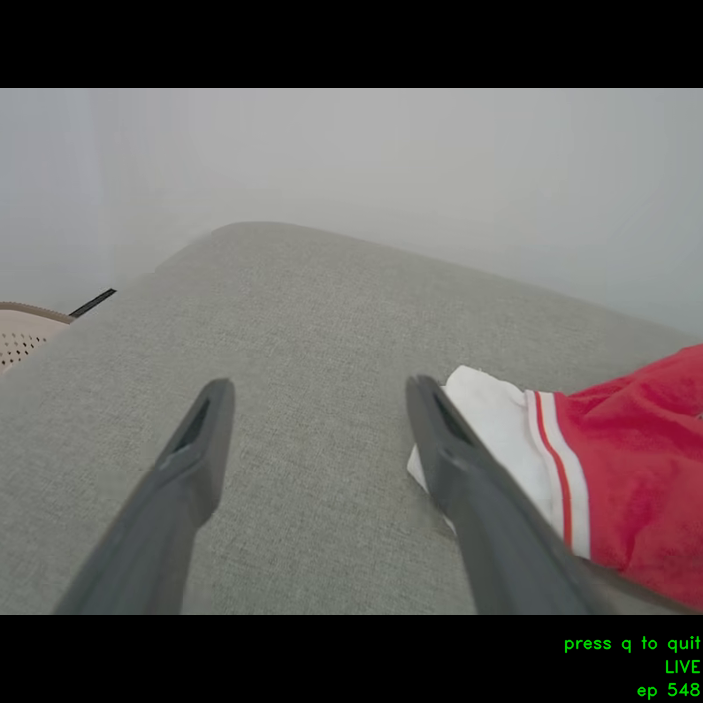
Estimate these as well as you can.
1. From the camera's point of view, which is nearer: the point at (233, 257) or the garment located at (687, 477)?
The garment located at (687, 477).
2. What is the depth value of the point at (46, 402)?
Roughly 10.1 inches.
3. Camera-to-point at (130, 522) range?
Roughly 2.5 inches.
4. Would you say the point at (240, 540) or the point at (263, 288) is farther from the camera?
The point at (263, 288).
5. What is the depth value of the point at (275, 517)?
Roughly 8.8 inches.
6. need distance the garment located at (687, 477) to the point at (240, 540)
Roughly 8.2 inches.
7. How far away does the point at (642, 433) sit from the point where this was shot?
Roughly 9.4 inches.
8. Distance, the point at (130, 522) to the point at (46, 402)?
Roughly 9.8 inches.
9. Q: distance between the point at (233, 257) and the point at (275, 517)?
Roughly 11.2 inches.
